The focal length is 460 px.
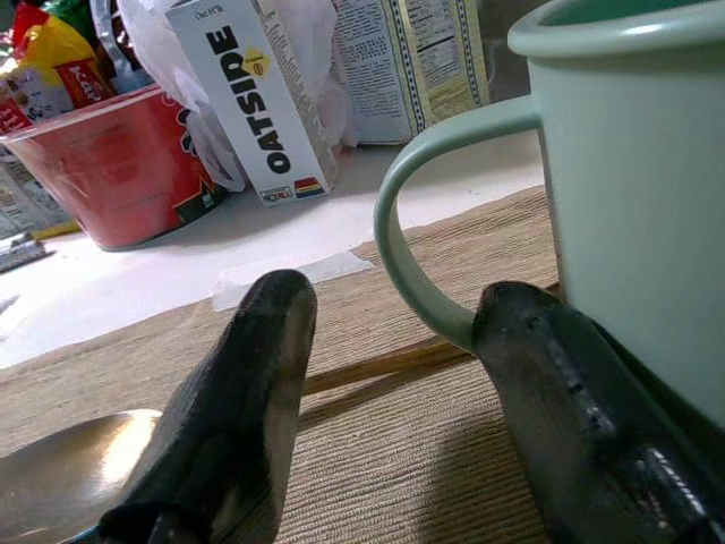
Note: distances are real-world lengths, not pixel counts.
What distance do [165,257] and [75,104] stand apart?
177 mm

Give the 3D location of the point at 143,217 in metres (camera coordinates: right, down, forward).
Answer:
(-0.140, -0.031, 0.294)

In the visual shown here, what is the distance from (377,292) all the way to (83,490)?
0.344 ft

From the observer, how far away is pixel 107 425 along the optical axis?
5.35 inches

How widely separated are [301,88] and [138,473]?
0.755 ft

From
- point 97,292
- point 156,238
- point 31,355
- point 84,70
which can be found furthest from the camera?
point 84,70

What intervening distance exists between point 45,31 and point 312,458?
0.398 metres

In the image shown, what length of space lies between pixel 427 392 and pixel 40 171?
28.7cm

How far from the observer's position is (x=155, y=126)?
0.274 meters

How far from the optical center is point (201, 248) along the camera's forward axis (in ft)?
0.870

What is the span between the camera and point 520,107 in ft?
0.276

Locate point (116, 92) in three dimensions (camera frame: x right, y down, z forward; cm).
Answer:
(-20.3, -14.4, 37.7)

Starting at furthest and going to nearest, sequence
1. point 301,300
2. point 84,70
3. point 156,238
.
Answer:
point 84,70
point 156,238
point 301,300

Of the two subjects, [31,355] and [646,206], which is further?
[31,355]

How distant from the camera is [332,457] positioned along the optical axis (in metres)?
0.111

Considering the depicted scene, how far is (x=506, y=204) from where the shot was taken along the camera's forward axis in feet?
0.643

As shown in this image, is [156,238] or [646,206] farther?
[156,238]

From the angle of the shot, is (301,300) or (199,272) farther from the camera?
(199,272)

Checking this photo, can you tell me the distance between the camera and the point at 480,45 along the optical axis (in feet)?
0.977

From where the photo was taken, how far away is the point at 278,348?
3.05 inches

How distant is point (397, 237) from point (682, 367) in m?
0.062

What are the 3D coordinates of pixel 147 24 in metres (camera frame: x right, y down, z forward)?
(-0.111, -0.126, 0.237)

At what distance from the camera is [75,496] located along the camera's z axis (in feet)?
0.386
